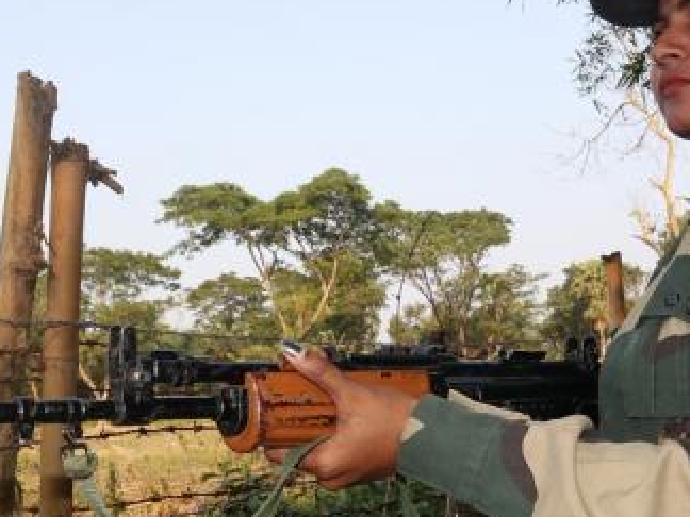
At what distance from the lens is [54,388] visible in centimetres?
330

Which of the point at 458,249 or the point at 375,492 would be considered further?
the point at 458,249

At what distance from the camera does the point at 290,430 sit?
1.78m

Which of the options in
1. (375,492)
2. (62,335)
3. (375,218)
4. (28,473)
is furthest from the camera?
(375,218)

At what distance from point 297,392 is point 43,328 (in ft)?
5.63

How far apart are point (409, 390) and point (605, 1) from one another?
0.93 m

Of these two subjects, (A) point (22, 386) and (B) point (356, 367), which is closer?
(B) point (356, 367)

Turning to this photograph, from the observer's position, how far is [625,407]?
1.98 metres

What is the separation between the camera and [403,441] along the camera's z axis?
1.65 metres

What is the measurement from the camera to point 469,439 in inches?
62.2

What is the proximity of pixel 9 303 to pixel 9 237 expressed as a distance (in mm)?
206

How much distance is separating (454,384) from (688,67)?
774 millimetres

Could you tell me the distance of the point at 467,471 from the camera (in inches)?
61.6

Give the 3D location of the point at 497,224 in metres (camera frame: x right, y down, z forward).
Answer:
(7.27, -1.62, 51.74)

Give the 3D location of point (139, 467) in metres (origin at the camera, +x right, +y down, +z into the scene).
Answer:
(-4.97, 5.05, 26.12)

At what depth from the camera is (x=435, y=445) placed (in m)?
1.61

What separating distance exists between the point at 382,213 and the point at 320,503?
3871cm

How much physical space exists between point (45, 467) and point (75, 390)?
0.25m

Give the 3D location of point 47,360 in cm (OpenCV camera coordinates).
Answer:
(-91, 31, 330)

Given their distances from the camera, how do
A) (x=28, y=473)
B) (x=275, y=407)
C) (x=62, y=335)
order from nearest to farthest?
(x=275, y=407) < (x=62, y=335) < (x=28, y=473)

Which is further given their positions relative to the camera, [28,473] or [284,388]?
[28,473]

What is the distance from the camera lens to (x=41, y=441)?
3.31 metres

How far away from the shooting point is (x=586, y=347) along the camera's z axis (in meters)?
2.56
